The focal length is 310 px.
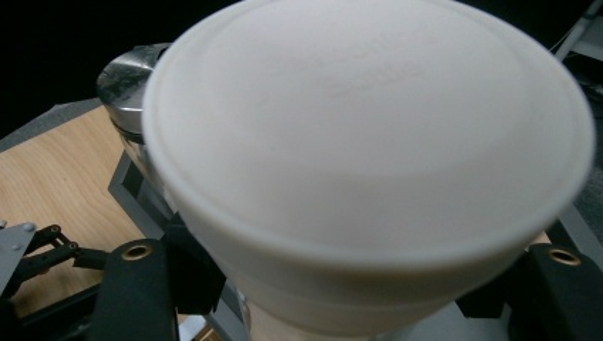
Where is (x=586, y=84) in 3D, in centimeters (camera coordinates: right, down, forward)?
(155.6, -46.7, 167.5)

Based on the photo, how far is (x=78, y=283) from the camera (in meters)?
0.309

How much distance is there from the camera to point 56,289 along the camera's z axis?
12.07 inches

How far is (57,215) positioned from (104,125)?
15.2 centimetres

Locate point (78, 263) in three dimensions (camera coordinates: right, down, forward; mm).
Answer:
(-215, 91, 297)

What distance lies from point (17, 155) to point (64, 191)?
0.348 ft

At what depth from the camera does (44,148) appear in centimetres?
42.3

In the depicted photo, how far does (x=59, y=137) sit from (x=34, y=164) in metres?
0.051

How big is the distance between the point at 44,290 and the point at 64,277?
19 millimetres

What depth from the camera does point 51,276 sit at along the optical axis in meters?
0.313

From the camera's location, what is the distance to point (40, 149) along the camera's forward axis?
0.421 metres

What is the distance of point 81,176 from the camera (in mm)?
393

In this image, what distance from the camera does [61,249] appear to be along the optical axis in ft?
0.940

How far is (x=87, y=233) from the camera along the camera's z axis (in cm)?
34.2

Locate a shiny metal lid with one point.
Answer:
[128, 78]
